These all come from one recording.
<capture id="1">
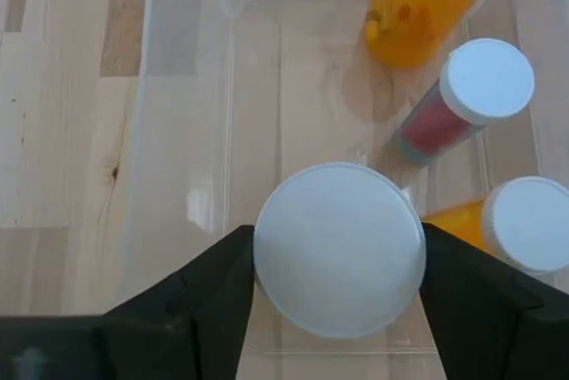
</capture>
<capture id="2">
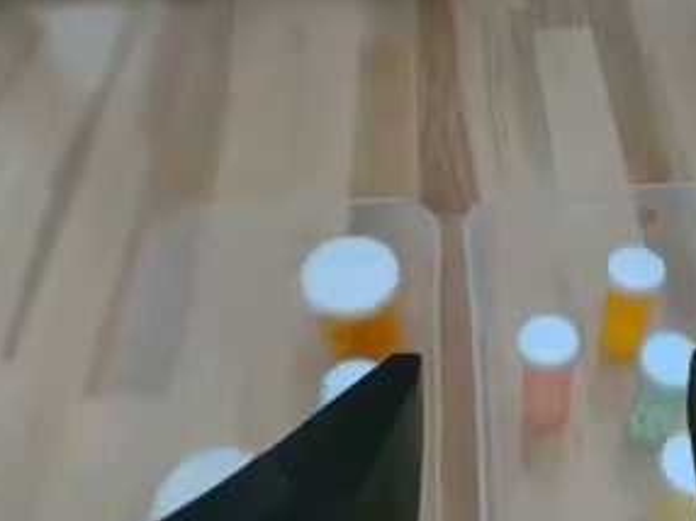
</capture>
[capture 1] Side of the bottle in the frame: right.
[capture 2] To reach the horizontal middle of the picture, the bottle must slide left.
